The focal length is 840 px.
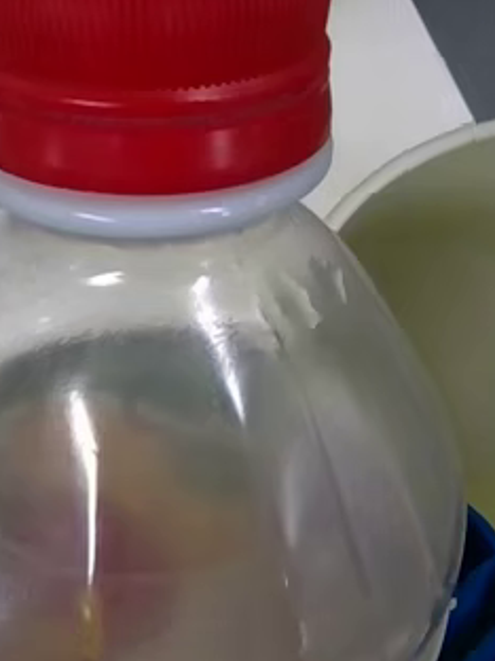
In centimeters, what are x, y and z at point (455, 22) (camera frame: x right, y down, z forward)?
(13.3, -19.5, 51.9)

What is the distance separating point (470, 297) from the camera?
0.520 metres

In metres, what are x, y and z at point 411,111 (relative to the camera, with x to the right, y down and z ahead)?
(0.102, -0.137, 0.518)

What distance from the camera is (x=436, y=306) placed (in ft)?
1.706

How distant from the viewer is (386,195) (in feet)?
0.991

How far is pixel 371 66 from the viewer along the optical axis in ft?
1.694

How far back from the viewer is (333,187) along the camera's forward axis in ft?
1.706

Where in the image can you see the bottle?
[149,405]

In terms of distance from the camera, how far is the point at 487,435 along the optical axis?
52.7cm

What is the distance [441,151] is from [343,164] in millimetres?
235

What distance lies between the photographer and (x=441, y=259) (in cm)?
51.6

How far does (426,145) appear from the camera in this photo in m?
0.287
